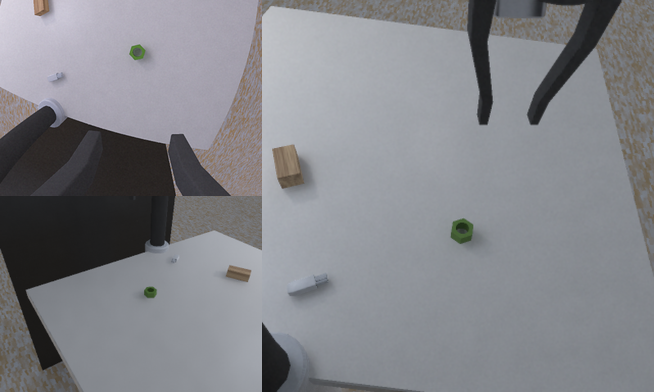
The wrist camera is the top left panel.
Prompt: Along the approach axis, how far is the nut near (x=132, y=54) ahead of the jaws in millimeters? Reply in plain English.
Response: 253 mm or so.

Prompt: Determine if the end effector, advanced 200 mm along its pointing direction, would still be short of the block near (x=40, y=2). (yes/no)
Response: yes

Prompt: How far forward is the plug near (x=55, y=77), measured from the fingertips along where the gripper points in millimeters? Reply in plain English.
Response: 261 mm from the fingertips.

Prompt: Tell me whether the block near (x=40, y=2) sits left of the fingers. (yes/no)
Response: yes

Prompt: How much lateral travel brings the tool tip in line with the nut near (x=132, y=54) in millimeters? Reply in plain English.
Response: Should be 13 mm left.

